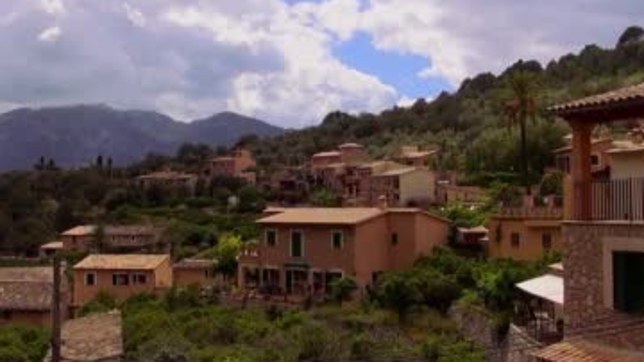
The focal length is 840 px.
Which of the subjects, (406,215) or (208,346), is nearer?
(208,346)

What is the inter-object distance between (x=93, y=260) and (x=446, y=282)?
26125 millimetres

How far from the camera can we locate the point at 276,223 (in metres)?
44.4

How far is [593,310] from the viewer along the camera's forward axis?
48.0ft

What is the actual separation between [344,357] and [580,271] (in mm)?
13904

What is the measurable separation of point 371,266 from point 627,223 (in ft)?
95.7

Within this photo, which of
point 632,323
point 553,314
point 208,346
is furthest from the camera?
point 208,346

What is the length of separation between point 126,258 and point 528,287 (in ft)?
108

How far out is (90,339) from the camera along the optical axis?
3322cm

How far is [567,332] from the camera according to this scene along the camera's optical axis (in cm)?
1522

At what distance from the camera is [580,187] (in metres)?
15.0

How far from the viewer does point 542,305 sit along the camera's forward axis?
98.0ft

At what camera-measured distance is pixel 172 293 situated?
44.3 metres

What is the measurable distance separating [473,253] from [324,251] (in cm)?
806

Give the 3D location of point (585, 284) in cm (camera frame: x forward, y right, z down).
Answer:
(1472, 457, 178)

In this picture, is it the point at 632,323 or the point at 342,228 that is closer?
the point at 632,323

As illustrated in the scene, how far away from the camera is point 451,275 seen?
37.3 metres

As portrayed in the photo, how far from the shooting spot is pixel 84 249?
71990mm

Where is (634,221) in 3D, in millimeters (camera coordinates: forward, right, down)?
(14256, 5223, 675)

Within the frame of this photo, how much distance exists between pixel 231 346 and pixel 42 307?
20.1 meters

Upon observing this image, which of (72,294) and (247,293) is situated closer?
(247,293)

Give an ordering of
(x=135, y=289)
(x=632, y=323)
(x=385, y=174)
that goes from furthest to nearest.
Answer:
(x=385, y=174)
(x=135, y=289)
(x=632, y=323)

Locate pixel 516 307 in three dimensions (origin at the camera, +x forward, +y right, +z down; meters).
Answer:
(29.09, 6.66, 4.34)
